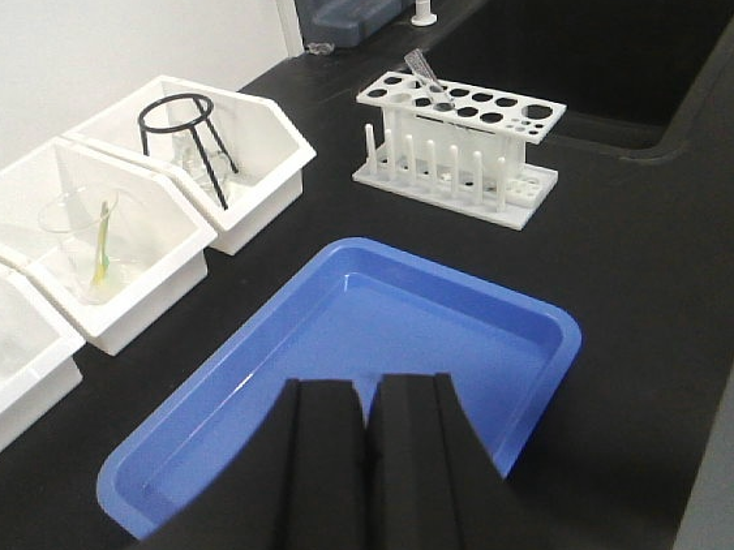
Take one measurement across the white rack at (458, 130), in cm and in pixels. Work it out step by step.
Physical size: about 13.8 cm
Edges: (443, 205), (468, 84)
Size in the image = sqrt((468 - 443)^2 + (205 - 84)^2) = 124 px
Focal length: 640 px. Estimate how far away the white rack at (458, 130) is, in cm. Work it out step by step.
Depth = focal length * physical size / size in the image = 640 * 13.8 / 124 = 71.2 cm
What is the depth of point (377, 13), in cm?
103.6
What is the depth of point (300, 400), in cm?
11.0
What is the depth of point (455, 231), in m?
0.683
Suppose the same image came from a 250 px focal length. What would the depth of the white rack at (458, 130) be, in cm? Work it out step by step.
Depth = focal length * physical size / size in the image = 250 * 13.8 / 124 = 27.8 cm
